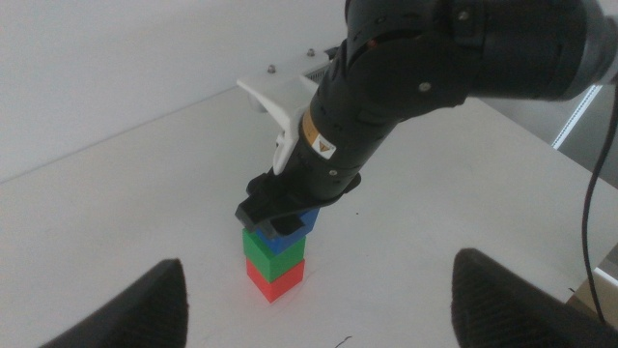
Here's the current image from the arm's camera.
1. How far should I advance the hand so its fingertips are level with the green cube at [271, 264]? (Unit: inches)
11.7
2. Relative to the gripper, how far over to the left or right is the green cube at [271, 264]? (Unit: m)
left 0.042
